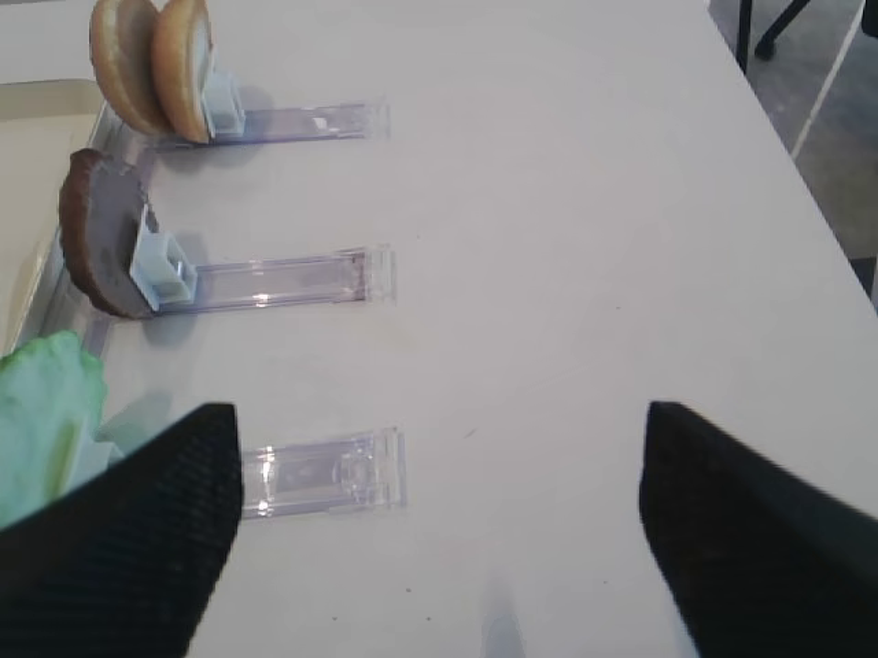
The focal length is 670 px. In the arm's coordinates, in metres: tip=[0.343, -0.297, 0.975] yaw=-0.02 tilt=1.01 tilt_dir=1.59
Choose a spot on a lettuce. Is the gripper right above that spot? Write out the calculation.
Lettuce: at (48, 411)
Spot straight below the gripper: (462, 649)
Gap right in the image ~ -0.172 m
Gap up in the image ~ 0.081 m
Image right, in the arm's axes = (cos(yaw), sin(yaw)) = (cos(-0.02), sin(-0.02)) = (1.000, -0.020)
Image up, in the arm's axes = (-sin(yaw), cos(yaw)) = (0.020, 1.000)
Move = gap right * image right + gap up * image up = -0.172 * (1.000, -0.020) + 0.081 * (0.020, 1.000) = (-0.170, 0.084) m
New position = tip + move = (0.343, -0.297) + (-0.170, 0.084) = (0.173, -0.213) m
Distance to move = sqrt((-0.170)**2 + 0.084**2) = 0.190 m
Lined up (within 0.02 m)? 0.190 >= 0.02, so no
